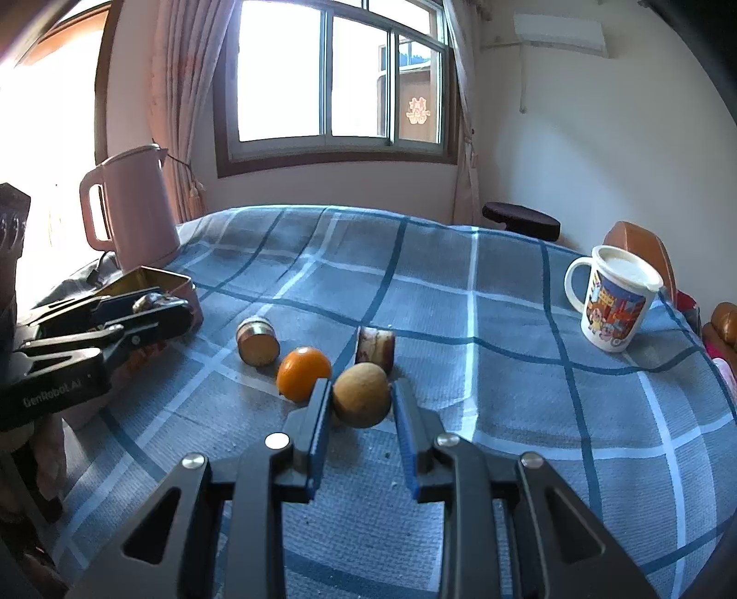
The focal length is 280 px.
the small tan round fruit seen at [362, 401] distance to camera (centimetres): 10.6
measured depth of the tin seen at [152, 281] (centimetres): 30.4
camera proximity the spot at [301, 431] vs the orange seen at [304, 373]: spot at [301, 431]
